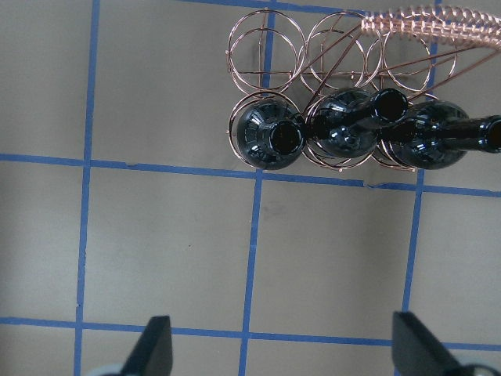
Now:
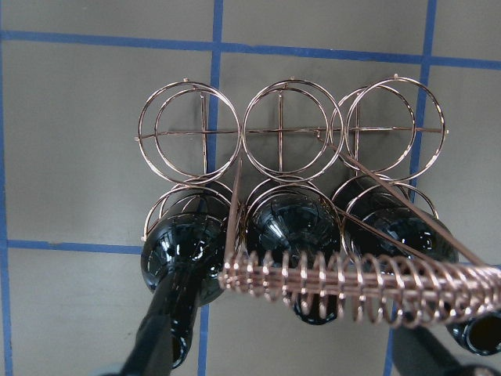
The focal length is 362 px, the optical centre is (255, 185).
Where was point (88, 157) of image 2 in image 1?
[165, 91]
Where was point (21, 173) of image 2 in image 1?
[108, 103]
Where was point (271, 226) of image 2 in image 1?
[335, 107]
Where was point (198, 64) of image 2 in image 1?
[257, 18]
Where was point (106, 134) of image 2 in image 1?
[181, 72]
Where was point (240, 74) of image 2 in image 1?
[291, 28]
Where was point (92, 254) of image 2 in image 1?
[162, 173]
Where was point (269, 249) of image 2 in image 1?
[336, 120]
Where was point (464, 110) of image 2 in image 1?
[467, 62]
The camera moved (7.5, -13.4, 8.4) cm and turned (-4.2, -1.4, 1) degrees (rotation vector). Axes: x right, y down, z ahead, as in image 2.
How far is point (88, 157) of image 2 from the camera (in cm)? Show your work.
In image 1: (165, 91)
Lens distortion: small
Without the rotation = (165, 91) rotated by (4.2, 1.4, -1) degrees = (171, 64)
Shift in y = 64 - 157 = -93 px
Pixels from centre = 64 - 185 = -121 px
Depth = (focal length * move down - pixels from centre * move ahead) / shift = (362 * (-13.4) - (-121) * 8.4) / (-93) = (-4850.8 - (-1016.4)) / (-93) = -3834.4 / (-93) = 41.2 cm
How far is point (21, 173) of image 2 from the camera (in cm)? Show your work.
In image 1: (108, 103)
Lens distortion: small
Without the rotation = (108, 103) rotated by (4.2, 1.4, -1) degrees = (114, 78)
Shift in y = 78 - 173 = -95 px
Pixels from centre = 78 - 185 = -107 px
Depth = (focal length * move down - pixels from centre * move ahead) / shift = (362 * (-13.4) - (-107) * 8.4) / (-95) = (-4850.8 - (-898.8)) / (-95) = -3952 / (-95) = 41.6 cm
